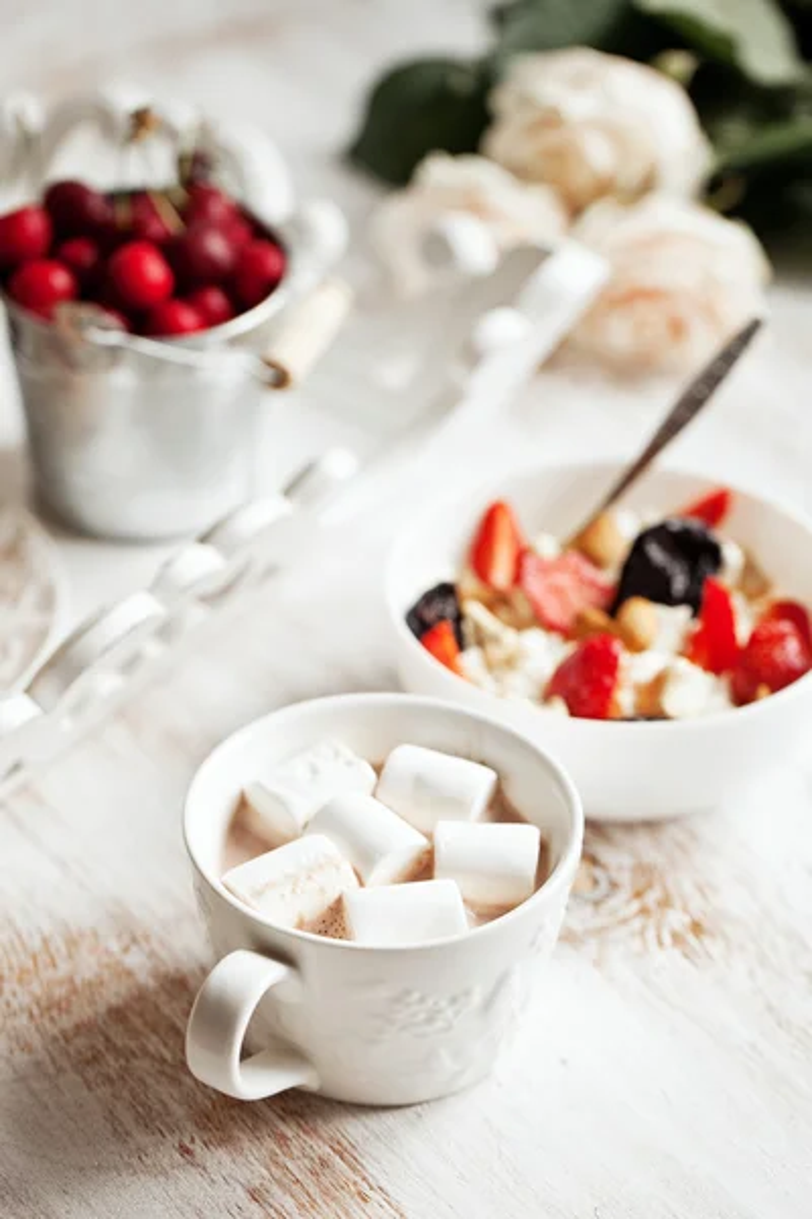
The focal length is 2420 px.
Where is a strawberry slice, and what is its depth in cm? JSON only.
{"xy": [563, 588], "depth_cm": 67.4}
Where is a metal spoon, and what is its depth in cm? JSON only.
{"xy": [679, 417], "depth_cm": 69.5}
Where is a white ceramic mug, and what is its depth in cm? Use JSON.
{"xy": [356, 984], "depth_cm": 52.8}
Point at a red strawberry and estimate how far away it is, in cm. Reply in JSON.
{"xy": [715, 630], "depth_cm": 65.3}
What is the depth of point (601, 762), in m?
0.614
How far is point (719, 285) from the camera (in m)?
0.823
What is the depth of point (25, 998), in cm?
59.1
